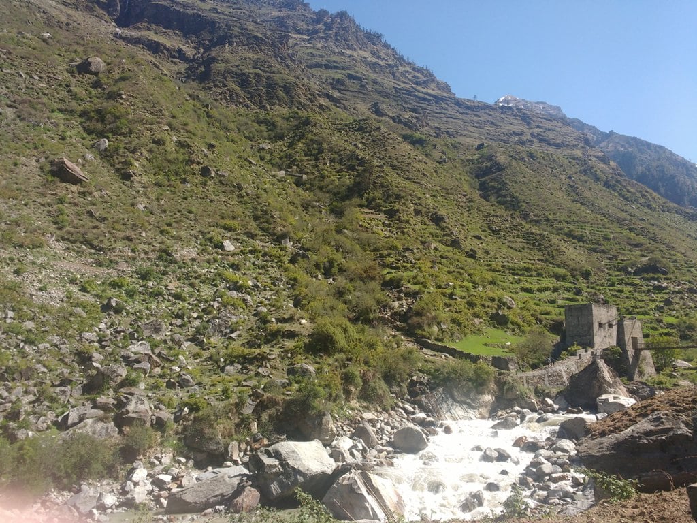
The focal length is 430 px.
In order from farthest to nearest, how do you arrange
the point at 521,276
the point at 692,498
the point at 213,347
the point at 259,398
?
the point at 521,276, the point at 213,347, the point at 259,398, the point at 692,498

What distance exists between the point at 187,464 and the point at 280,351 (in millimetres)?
7839

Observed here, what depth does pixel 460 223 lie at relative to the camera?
58.3m

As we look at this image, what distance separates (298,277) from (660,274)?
158 feet

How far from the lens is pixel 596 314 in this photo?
100ft

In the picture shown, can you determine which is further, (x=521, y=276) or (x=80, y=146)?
(x=521, y=276)

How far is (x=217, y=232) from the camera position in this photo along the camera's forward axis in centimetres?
3164

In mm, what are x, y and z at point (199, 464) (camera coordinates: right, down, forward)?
(-4838, 6579, 13930)

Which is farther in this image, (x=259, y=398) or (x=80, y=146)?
(x=80, y=146)

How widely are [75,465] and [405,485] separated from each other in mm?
9841

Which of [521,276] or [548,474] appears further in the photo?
[521,276]

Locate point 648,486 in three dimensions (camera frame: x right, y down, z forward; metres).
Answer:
(6.75, 5.06, 9.68)

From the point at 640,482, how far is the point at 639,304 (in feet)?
135

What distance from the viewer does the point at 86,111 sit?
37.0 m

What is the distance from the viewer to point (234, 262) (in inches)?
1130

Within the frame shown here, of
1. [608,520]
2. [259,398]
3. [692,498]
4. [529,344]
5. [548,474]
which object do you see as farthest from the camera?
[529,344]

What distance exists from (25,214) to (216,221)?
40.6 feet

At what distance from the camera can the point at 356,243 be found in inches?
1642

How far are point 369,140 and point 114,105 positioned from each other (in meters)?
46.4

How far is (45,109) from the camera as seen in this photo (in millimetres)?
34281

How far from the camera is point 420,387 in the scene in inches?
874

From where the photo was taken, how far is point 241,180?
142ft

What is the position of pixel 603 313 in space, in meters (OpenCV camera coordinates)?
(18.39, 3.76, 31.03)
